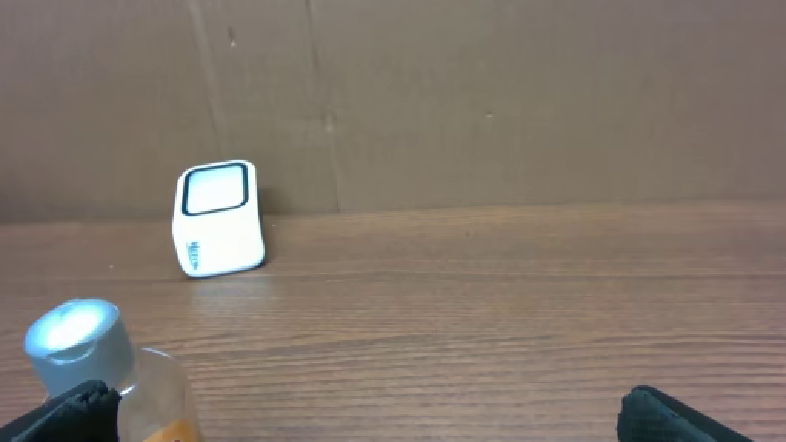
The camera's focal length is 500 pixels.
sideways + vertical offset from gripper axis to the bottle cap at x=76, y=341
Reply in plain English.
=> To center the bottle cap at x=76, y=341 on the tool axis, the gripper moves 112 millimetres to the left and 42 millimetres down.
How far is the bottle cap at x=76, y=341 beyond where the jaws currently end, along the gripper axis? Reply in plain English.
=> The along-axis distance from the fingertips to the bottle cap at x=76, y=341 works out to 74 millimetres.
